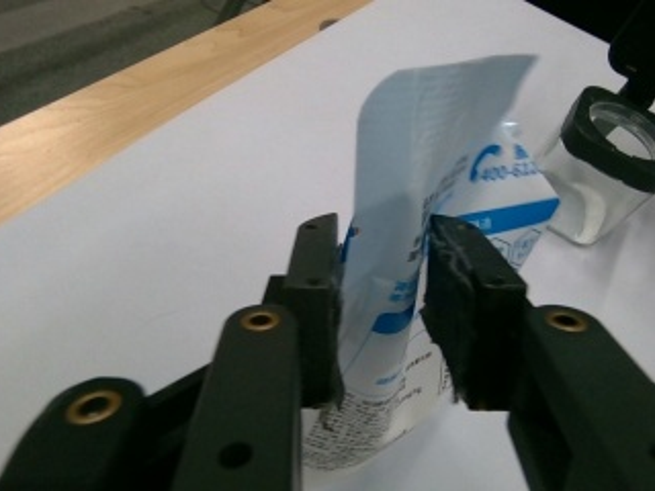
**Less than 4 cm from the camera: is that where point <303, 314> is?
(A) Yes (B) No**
(B) No

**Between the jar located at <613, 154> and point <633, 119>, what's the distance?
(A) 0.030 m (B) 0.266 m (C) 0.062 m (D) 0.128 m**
(C) 0.062 m

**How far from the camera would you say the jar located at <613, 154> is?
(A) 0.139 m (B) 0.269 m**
(B) 0.269 m

